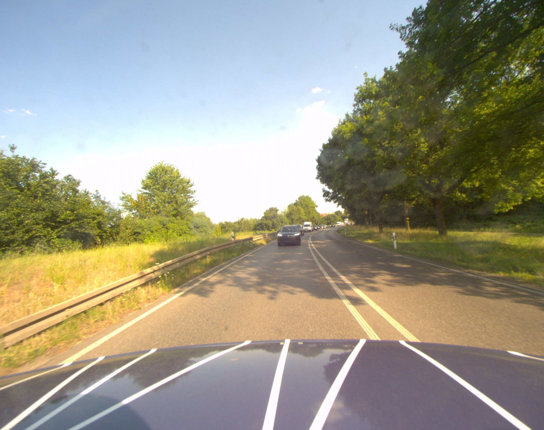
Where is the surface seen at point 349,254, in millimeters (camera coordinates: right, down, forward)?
(4358, 2179, 11976)

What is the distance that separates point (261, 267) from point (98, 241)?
15.9 meters

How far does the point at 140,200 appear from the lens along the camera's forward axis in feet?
77.3

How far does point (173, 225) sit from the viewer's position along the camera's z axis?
78.8 ft

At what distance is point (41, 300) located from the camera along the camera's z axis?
16.3 feet

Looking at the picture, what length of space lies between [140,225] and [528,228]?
3837 cm

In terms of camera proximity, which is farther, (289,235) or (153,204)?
(153,204)

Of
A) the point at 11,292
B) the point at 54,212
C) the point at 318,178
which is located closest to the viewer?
the point at 11,292

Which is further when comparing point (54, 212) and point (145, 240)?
point (145, 240)

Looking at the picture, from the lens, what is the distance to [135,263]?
792 centimetres

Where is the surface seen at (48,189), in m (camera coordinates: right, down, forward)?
(-13.16, -1.44, 14.37)

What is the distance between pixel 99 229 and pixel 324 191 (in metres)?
23.4

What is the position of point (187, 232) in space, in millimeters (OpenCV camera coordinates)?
(-9013, 1946, 24830)

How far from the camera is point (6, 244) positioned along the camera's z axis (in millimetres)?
12284

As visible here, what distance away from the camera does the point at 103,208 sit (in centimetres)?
1840

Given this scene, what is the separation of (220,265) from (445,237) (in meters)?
18.0

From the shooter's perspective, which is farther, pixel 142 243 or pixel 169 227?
pixel 169 227

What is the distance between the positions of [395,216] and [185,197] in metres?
42.3

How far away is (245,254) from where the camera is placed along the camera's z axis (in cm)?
1360

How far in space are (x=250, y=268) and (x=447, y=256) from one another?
341 inches

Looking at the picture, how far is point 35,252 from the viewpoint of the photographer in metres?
13.5

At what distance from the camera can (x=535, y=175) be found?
33.5ft

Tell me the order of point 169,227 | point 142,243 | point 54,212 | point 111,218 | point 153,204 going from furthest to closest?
1. point 153,204
2. point 169,227
3. point 142,243
4. point 111,218
5. point 54,212
